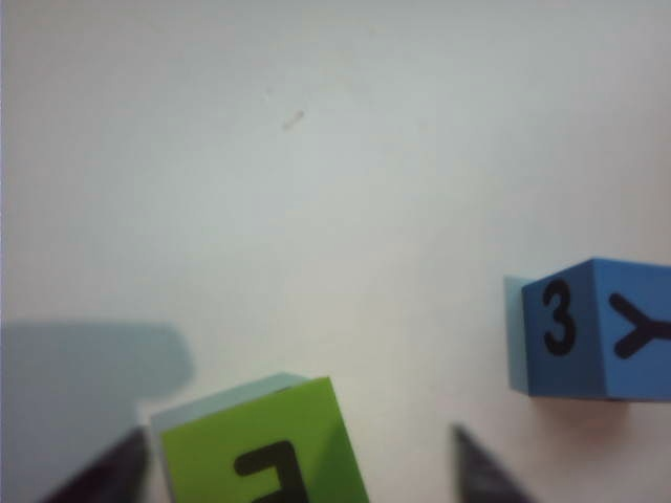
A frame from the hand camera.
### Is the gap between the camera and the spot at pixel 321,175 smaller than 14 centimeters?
No

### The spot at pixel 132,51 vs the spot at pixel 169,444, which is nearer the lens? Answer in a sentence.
The spot at pixel 169,444 is the nearer one.

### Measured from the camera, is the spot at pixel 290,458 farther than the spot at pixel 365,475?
No

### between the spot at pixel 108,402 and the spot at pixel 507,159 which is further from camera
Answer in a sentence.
My answer is the spot at pixel 507,159.

